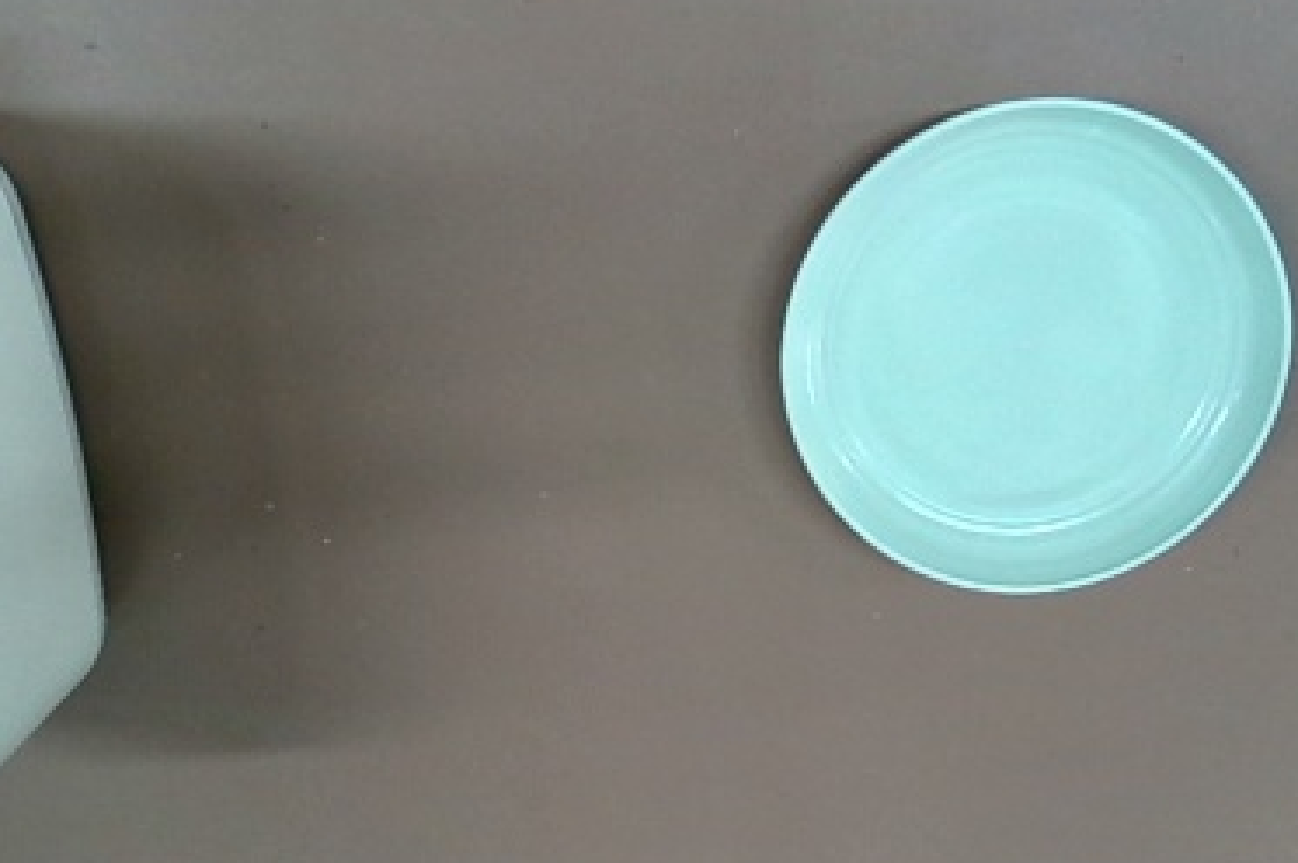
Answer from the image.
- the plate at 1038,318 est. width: 200 millimeters
